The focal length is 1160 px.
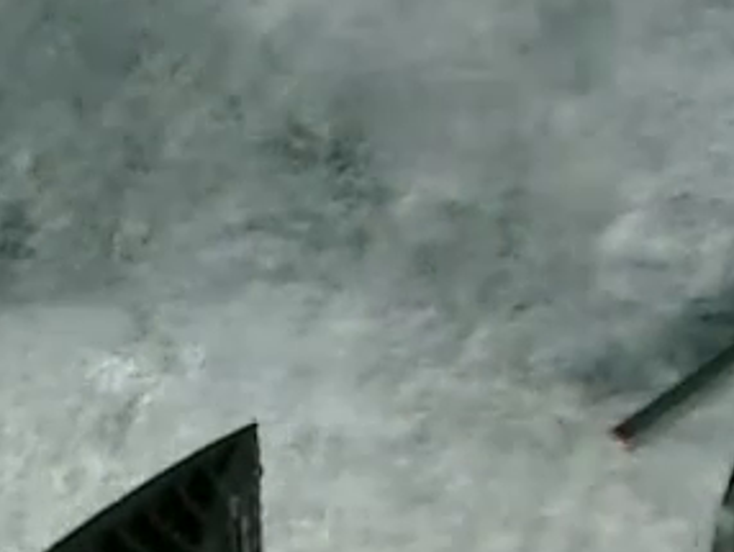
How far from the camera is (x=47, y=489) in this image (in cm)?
14.5

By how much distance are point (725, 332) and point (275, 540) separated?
2.42 inches

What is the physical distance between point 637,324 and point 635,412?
0.011 metres

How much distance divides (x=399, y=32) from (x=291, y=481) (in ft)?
0.187

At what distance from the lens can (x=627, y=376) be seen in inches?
5.64

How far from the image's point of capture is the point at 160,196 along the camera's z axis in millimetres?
137

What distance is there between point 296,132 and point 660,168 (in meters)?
0.043

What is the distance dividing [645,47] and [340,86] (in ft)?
0.114

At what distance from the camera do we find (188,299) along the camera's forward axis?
0.140 metres

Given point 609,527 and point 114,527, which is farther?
point 609,527

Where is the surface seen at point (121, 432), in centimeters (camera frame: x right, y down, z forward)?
(-3.1, 2.0, 14.4)

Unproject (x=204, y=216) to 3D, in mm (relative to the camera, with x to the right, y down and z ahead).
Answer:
(-19, -7, 137)

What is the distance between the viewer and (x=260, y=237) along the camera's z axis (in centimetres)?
13.8

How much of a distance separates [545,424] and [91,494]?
0.190ft

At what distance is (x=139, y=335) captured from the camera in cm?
14.1

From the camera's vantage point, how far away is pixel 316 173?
136 millimetres

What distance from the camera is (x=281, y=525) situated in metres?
0.147

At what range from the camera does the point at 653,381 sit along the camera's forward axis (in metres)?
0.144

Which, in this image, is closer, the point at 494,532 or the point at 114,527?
the point at 114,527

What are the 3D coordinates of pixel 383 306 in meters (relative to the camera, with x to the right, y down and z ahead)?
(0.002, 0.004, 0.141)
